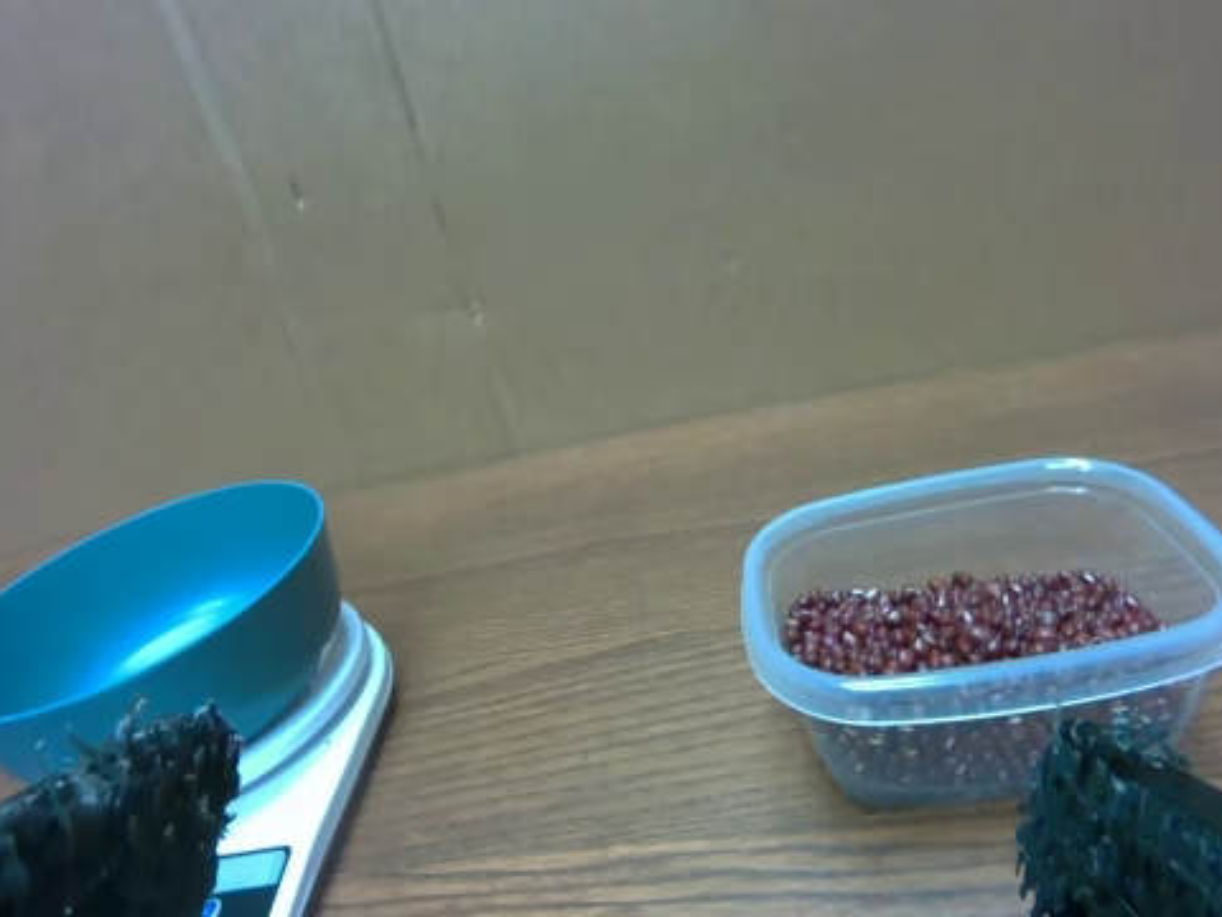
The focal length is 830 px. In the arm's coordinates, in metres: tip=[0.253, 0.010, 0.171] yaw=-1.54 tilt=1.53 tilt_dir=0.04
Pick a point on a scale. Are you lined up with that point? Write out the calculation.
Scale: pixel (306, 755)
Where the gripper would land if lowered straight down: below the picture
Gap right in the picture ~ -0.186 m
Gap up in the picture ~ 0.187 m
Picture right, in the arm's axes = (cos(yaw), sin(yaw)) = (cos(-1.54), sin(-1.54)) = (0.031, -1.000)
Picture up, in the arm's axes = (-sin(yaw), cos(yaw)) = (1.000, 0.031)
Move = gap right * picture right + gap up * picture up = -0.186 * (0.031, -1.000) + 0.187 * (1.000, 0.031) = (0.181, 0.192) m
Target = tip + move = (0.253, 0.010) + (0.181, 0.192) = (0.434, 0.202) m
Distance to move = sqrt(0.181**2 + 0.192**2) = 0.264 m
Lined up (within 0.02 m)? 0.264 >= 0.02, so no
